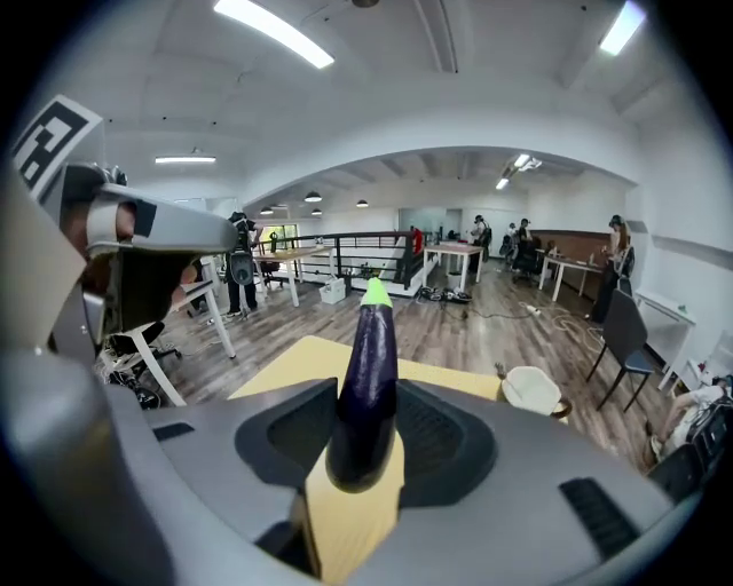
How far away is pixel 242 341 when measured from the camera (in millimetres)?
1774

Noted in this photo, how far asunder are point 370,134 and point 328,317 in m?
2.94

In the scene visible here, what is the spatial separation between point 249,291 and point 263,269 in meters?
1.04

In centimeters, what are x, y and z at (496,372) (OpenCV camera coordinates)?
(104.8, 64.1, 116.6)

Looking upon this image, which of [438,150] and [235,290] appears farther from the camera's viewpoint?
[235,290]

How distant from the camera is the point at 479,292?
2.92m

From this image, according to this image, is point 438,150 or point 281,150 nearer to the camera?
point 438,150

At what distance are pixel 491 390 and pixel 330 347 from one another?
389 mm

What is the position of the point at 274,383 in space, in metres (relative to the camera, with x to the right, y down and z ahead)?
(-0.211, 0.198, 0.331)

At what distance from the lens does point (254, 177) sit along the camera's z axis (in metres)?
3.63

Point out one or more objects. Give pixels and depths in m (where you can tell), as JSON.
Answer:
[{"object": "eggplant", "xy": [369, 366]}, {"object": "cup", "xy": [533, 388]}, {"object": "table", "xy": [288, 364], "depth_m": 0.386}]

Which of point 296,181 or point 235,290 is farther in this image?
point 296,181

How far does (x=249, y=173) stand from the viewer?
368.6 cm

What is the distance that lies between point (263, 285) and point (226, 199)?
3589 mm

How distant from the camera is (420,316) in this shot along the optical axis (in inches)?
84.01

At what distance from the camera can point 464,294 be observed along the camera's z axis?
248.5 centimetres

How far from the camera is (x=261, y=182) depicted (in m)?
3.55

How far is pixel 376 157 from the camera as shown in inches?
91.75
